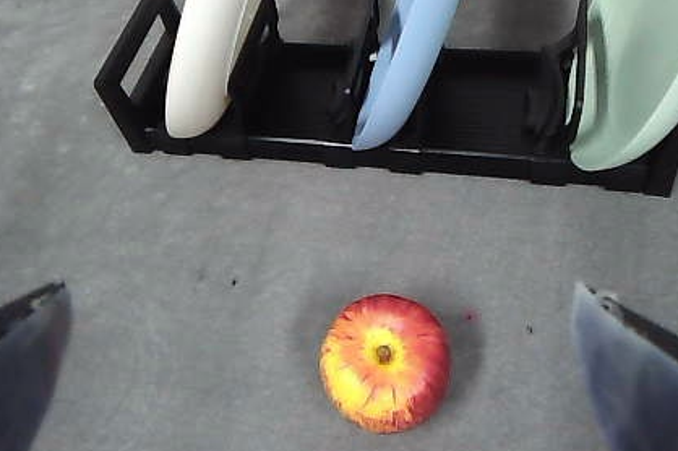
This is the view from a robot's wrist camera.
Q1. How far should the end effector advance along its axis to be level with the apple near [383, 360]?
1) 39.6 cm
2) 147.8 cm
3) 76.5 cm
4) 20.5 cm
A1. 4) 20.5 cm

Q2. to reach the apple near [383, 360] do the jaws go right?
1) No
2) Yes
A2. 2) Yes

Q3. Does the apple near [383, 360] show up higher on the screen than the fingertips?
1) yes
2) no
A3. 2) no

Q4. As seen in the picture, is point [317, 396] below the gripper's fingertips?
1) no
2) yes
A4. 2) yes

